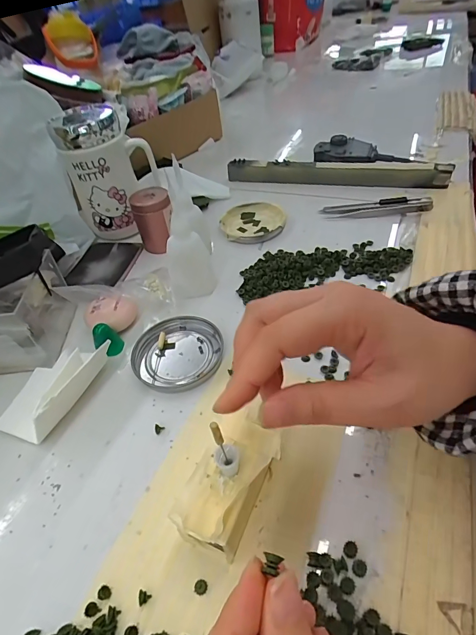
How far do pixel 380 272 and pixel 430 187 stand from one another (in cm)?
19.5

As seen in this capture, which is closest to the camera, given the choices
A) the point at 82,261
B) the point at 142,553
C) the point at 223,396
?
the point at 223,396

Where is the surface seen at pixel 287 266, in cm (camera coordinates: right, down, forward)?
(5.1, -5.3, 38.5)

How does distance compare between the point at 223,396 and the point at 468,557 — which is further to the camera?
the point at 468,557

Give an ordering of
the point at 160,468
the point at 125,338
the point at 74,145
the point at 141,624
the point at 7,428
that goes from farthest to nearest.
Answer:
the point at 74,145 → the point at 125,338 → the point at 7,428 → the point at 160,468 → the point at 141,624

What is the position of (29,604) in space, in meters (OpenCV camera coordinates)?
(-0.119, 0.164, 0.214)

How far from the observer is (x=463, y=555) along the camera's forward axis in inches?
8.16

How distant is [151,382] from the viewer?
31.4 centimetres

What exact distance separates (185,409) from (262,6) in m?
1.346

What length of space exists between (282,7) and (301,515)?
1.309 meters

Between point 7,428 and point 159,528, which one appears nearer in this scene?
point 159,528

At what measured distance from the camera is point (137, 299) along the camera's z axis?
0.354m

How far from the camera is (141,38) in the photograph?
815 mm

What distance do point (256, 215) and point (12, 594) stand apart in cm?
42.5

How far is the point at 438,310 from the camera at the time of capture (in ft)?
0.739

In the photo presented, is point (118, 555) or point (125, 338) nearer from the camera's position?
point (118, 555)

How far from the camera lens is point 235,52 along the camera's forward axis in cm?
86.0

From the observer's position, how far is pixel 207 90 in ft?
2.022

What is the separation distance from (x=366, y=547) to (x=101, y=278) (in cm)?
34.3

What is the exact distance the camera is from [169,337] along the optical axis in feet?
1.147

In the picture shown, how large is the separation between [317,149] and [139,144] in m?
0.262

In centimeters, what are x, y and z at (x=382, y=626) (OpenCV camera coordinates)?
(7.2, 15.5, 18.7)

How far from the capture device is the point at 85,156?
0.401 m
